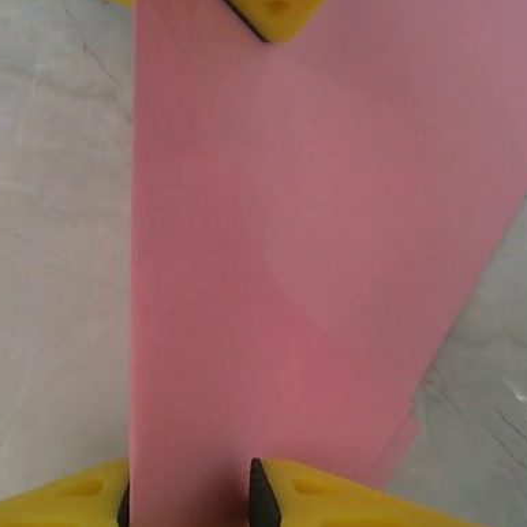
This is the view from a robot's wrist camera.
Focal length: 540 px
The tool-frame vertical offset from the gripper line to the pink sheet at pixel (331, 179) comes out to 1.4 inches up.
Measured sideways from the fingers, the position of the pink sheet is 1.3 inches to the right.
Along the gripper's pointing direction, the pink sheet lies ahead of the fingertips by 2.6 inches.
